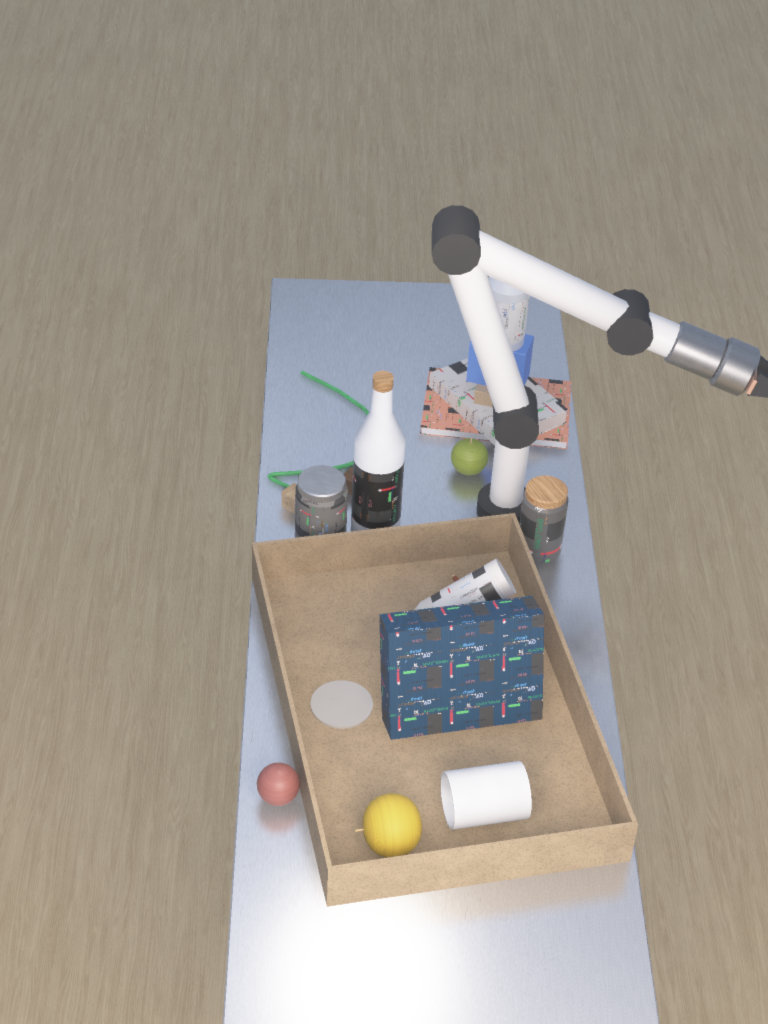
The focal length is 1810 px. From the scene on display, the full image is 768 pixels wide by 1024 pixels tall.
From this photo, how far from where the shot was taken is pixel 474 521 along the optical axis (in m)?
2.715

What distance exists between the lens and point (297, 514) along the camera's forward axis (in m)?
2.719

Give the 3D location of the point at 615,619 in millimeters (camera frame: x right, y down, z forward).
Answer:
(514, 239, 4024)

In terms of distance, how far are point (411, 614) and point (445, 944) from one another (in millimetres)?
444

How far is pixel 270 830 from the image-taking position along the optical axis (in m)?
2.358

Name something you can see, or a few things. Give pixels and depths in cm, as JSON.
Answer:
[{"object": "bottle", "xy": [378, 462], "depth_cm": 265.3}, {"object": "mug", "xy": [485, 795], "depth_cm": 230.8}]

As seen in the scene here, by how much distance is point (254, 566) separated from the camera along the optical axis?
8.715 feet

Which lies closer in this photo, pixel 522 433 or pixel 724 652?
pixel 522 433

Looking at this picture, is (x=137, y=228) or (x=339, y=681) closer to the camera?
(x=339, y=681)

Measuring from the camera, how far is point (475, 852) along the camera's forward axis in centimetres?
226.2

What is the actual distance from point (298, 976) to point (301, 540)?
703 millimetres

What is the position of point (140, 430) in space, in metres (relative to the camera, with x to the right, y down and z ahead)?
(-0.598, -0.200, 4.445)

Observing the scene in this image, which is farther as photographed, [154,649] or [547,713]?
[154,649]

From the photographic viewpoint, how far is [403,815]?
228.4 centimetres

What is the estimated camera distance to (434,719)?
96.77 inches

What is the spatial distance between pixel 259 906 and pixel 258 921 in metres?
0.023

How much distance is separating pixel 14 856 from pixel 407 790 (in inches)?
52.17

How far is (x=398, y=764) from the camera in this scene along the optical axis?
2447 millimetres
